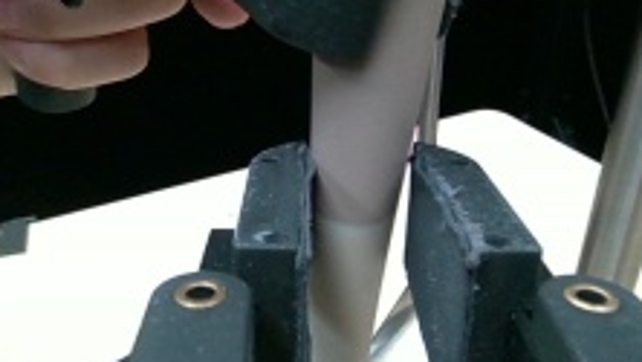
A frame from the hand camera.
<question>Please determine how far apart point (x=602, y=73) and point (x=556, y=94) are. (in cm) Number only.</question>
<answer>10.8</answer>
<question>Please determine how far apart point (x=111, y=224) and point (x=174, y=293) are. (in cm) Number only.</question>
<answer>46.9</answer>
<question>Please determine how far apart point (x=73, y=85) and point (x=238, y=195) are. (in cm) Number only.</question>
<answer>37.6</answer>
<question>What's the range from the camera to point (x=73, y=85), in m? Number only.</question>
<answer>0.174</answer>
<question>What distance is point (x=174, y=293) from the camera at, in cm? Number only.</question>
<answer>6.7</answer>
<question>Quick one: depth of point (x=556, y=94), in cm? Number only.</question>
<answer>146.5</answer>
